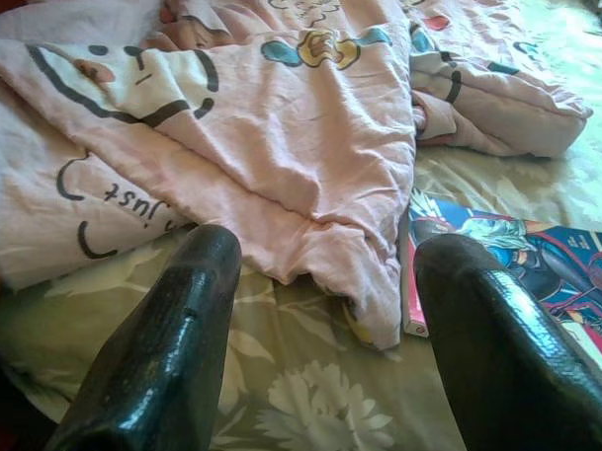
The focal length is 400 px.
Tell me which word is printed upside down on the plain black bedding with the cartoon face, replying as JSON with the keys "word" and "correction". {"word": "just", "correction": "The bedding is pale pink with cartoon prints, not plain black."}
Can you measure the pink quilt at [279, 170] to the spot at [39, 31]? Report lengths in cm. About 25.0 cm
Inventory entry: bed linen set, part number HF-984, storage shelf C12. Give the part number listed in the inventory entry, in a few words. HF-984
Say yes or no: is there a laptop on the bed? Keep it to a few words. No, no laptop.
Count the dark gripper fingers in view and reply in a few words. Two gripper fingers.
